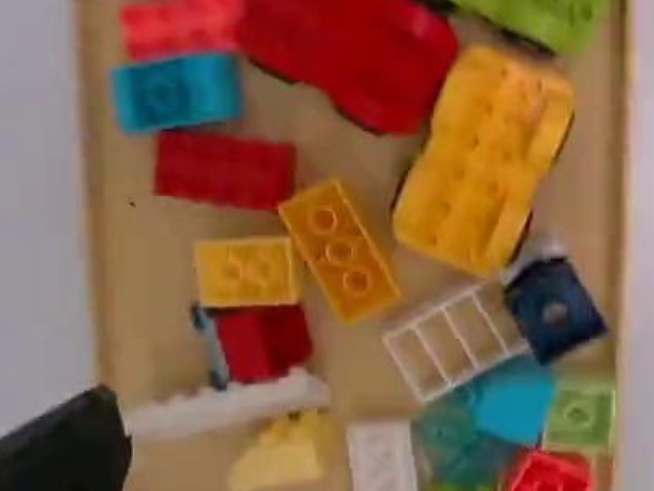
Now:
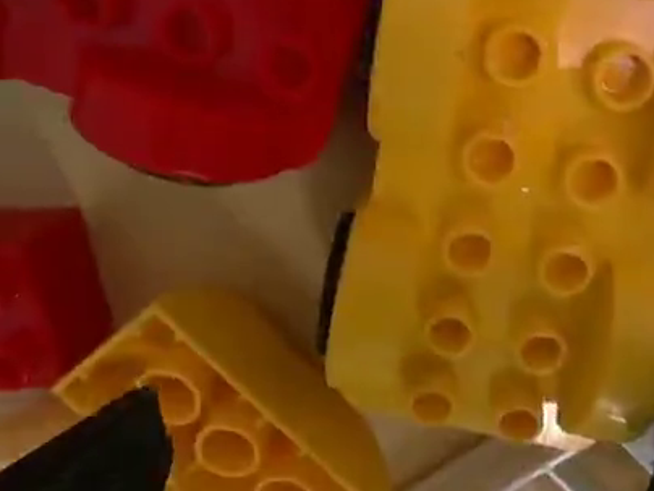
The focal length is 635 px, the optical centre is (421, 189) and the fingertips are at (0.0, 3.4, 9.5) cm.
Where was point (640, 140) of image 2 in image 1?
[519, 146]
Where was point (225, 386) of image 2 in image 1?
[349, 218]
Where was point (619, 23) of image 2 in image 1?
[517, 105]
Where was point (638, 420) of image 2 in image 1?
[504, 257]
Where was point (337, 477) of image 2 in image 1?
[383, 266]
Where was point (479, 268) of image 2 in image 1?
[461, 178]
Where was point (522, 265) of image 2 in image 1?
[476, 181]
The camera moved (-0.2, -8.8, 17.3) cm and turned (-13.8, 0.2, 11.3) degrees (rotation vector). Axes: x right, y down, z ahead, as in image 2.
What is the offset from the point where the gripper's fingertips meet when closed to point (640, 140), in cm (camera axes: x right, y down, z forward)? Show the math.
In image 1: (519, 146)
Lens distortion: small
Without the rotation = (519, 146) rotated by (13.8, -0.2, -11.3) degrees = (495, -32)
Disparity in y = -32 - 140 = -172 px
Pixels from centre = -32 - 189 = -221 px
Depth = (focal length * move down - pixels from centre * move ahead) / disparity = (635 * (-8.8) - (-221) * 17.3) / (-172) = (-5588 - (-3823.3)) / (-172) = -1764.7 / (-172) = 10.3 cm
Right of the camera = (x - centre x) * depth / focal length = (640 - 421) * 10.3 / 635 = 3.6 cm
Down from the camera = (y - centre y) * depth / focal length = (140 - 189) * 10.3 / 635 = -0.8 cm
From the fingertips = (right, down, depth) - fingertips = (3.6, -0.8, 10.3) - (0.0, 3.4, 9.5) = (3.6, -4.2, 0.8) cm
Between the fingers? no
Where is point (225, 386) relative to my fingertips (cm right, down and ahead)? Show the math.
In image 1: (349, 218)
Lens distortion: small
Without the rotation = (349, 218) rotated by (13.8, -0.2, -11.3) degrees = (338, 79)
Disparity in y = 79 - 386 = -307 px
Pixels from centre = 79 - 189 = -110 px
Depth = (focal length * move down - pixels from centre * move ahead) / disparity = (635 * (-8.8) - (-110) * 17.3) / (-307) = (-5588 - (-1903)) / (-307) = -3685 / (-307) = 12.0 cm
Right of the camera = (x - centre x) * depth / focal length = (225 - 421) * 12.0 / 635 = -3.7 cm
Down from the camera = (y - centre y) * depth / focal length = (386 - 189) * 12.0 / 635 = 3.7 cm
From the fingertips = (right, down, depth) - fingertips = (-3.7, 3.7, 12.0) - (0.0, 3.4, 9.5) = (-3.7, 0.3, 2.5) cm
Between the fingers? no
